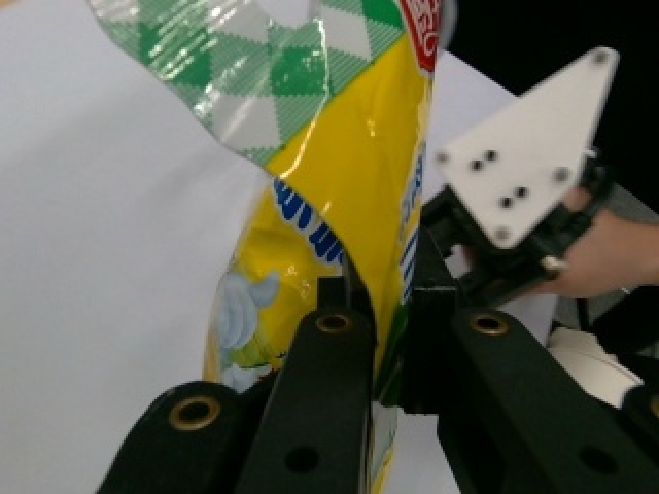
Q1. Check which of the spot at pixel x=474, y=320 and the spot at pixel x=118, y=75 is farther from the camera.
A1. the spot at pixel x=118, y=75

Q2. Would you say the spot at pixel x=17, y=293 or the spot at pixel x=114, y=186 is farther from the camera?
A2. the spot at pixel x=114, y=186

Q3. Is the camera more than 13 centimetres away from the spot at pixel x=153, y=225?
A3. yes

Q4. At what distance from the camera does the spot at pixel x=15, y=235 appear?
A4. 27.5 centimetres

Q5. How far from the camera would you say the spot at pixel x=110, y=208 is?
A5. 30.1 centimetres

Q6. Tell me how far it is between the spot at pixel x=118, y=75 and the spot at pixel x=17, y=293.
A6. 18.9 centimetres

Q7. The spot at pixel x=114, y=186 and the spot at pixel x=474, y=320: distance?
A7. 29.6 centimetres

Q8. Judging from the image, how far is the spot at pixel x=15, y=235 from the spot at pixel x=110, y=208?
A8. 5.5 centimetres

